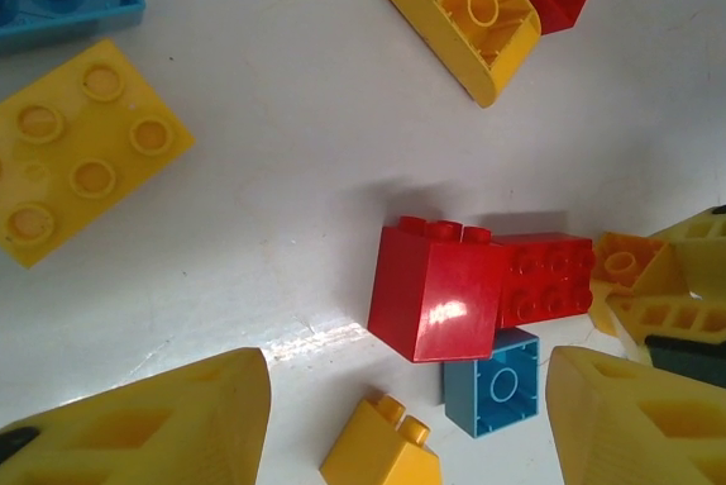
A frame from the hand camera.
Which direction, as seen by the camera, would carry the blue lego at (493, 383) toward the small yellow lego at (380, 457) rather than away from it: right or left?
Left.
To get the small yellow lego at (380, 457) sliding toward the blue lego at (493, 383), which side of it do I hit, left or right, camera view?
Left.
